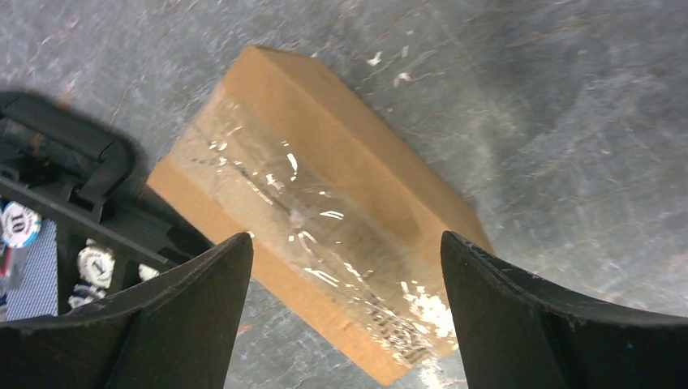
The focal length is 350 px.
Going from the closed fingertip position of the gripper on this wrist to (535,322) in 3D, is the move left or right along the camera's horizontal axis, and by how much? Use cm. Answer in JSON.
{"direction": "right", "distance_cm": 4.1}

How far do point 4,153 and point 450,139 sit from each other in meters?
0.357

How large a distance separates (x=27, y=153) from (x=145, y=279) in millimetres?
139

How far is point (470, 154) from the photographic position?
0.272m

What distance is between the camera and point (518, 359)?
0.082 m

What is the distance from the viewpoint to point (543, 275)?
29.2 cm

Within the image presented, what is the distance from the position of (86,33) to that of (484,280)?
1.157 feet

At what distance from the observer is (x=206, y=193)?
184 millimetres

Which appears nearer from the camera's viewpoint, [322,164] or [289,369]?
[322,164]

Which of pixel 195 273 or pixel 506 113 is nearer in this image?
pixel 195 273

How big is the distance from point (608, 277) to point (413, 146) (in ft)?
0.638

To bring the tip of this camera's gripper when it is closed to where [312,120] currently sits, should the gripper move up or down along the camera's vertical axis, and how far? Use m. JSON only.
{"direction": "up", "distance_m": 0.055}

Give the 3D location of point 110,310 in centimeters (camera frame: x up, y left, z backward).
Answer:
(-2.4, 4.9, -7.1)

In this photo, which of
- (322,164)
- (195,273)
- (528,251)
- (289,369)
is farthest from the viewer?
(289,369)

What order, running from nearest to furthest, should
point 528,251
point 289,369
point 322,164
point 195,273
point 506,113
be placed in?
point 195,273 → point 322,164 → point 506,113 → point 528,251 → point 289,369

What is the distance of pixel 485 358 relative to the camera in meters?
0.101

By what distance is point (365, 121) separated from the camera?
221mm

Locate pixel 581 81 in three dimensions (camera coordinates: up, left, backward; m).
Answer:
(0.081, -0.164, -0.245)

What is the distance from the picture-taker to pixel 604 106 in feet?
0.814

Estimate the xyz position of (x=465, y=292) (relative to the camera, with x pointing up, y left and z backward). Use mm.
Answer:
(-33, -39, -117)

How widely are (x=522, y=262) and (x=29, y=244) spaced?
40.8 centimetres

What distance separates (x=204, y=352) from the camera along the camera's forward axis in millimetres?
99

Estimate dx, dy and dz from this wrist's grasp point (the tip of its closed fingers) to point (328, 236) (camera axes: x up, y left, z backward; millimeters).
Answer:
(-2, 8, -28)

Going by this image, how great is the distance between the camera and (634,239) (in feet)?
0.896

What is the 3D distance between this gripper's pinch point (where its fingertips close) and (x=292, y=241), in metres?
0.041

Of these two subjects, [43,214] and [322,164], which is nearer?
[322,164]

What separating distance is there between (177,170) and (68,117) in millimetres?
195
